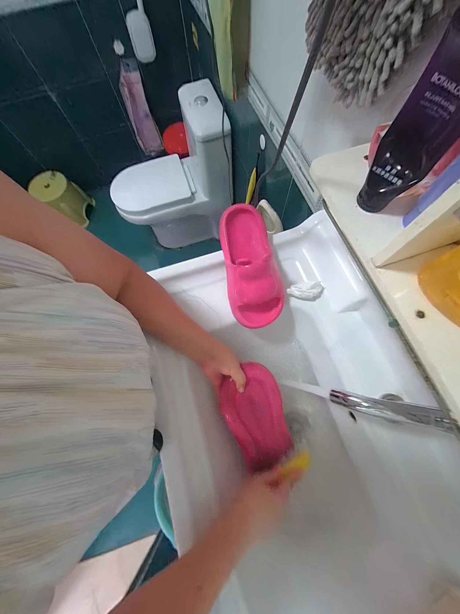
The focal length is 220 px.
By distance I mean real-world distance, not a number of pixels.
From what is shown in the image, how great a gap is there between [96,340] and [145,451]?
0.179 metres

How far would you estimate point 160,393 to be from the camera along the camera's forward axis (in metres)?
0.437

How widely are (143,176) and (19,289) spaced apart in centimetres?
134.0

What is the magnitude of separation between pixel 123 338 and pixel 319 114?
539 mm

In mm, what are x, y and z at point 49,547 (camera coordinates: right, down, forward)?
(-134, 178, 162)

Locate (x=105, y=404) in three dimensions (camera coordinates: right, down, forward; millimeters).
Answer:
(-123, 97, 216)

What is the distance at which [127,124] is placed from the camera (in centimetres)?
147.9

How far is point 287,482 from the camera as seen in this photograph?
1.287ft

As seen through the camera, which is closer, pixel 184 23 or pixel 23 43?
pixel 23 43

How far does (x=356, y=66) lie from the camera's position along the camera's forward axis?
264 mm

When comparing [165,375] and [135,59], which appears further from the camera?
[135,59]

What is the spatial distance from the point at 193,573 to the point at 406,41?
0.652 metres

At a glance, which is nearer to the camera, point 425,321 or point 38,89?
point 425,321

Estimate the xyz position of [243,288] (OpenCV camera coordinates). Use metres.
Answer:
(0.026, -0.036, 0.413)

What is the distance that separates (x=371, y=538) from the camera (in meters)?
0.370

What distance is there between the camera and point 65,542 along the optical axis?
0.172 meters

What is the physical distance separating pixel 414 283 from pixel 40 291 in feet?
1.201

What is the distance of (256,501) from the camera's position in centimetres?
35.4

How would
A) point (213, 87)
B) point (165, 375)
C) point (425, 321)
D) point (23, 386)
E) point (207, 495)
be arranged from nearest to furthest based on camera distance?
point (23, 386), point (425, 321), point (207, 495), point (165, 375), point (213, 87)

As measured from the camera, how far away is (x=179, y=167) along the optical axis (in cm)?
127.7

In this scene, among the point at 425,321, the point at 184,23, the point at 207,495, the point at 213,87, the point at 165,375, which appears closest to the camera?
the point at 425,321

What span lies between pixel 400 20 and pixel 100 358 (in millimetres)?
449

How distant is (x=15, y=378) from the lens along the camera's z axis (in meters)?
0.156
